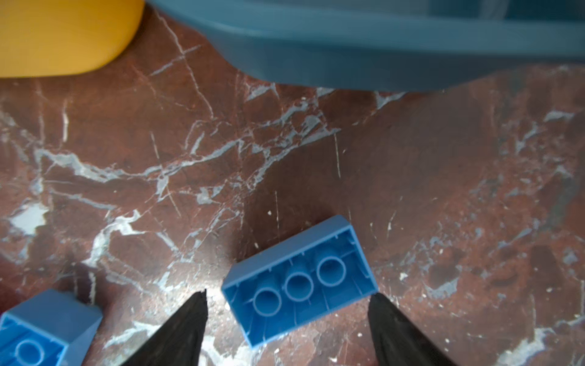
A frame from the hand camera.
- How far away from the viewer does the surface at (505, 98) sit (inches)? Use a full sentence.
- The distance between the lens and the surface at (505, 98) is 4.2 in.
- How far off is the surface at (230, 77) from whoever took this picture (inches)? Use a full sentence.
- The camera depth at the surface at (230, 77) is 4.1 in.
- From the camera, how far is the surface at (500, 305) (inches)? Use a full sentence.
- Seen from the camera, the surface at (500, 305) lies at a depth of 4.6 in.
- depth of the surface at (151, 254)
Use inches. Use a full sentence.
- In camera coordinates, the surface at (151, 254) has a depth of 4.5 in.
- Say the depth of the surface at (133, 78). Use inches. Use a full sentence.
- The surface at (133, 78) lies at roughly 4.1 in from the camera.
- Can you measure the surface at (151, 254) to the surface at (164, 153) (inches)? Use a full sentence.
- Measured point to point, the surface at (151, 254) and the surface at (164, 153) are 2.1 in apart.
